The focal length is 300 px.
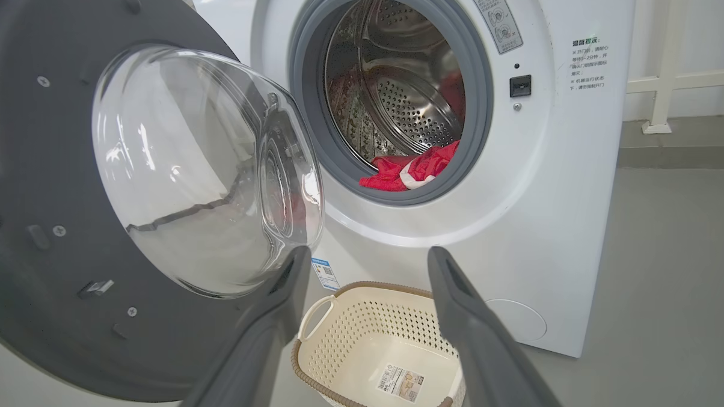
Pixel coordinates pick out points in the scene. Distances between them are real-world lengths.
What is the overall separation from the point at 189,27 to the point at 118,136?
15.8 centimetres

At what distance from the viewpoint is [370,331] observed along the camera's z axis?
60.0cm

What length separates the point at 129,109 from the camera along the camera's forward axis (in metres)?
0.21

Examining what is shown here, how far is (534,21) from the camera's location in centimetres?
26.5

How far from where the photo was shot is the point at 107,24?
0.684ft

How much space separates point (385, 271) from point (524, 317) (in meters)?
0.25

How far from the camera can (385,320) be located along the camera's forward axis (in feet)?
1.92

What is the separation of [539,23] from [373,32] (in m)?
0.39

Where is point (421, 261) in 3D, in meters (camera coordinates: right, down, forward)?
(0.105, 0.102, 0.507)

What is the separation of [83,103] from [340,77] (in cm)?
44.7

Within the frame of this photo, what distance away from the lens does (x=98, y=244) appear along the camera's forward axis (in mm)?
183

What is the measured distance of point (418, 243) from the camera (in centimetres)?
49.7

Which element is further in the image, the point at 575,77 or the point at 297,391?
the point at 297,391

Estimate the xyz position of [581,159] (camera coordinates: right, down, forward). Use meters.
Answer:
(0.223, -0.044, 0.291)

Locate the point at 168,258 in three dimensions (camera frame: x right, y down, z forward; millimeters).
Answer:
(-153, 43, 226)

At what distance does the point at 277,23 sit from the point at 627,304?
0.74 metres

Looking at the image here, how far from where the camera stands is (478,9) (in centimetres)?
28.7

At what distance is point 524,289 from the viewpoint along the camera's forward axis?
0.41 metres

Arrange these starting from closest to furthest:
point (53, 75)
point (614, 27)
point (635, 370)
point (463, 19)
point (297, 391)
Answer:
1. point (53, 75)
2. point (614, 27)
3. point (463, 19)
4. point (635, 370)
5. point (297, 391)

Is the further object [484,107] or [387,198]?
[387,198]

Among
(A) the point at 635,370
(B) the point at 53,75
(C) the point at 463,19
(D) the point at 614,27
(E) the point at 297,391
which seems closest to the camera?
(B) the point at 53,75

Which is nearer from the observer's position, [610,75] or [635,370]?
[610,75]

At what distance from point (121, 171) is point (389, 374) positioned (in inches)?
20.14
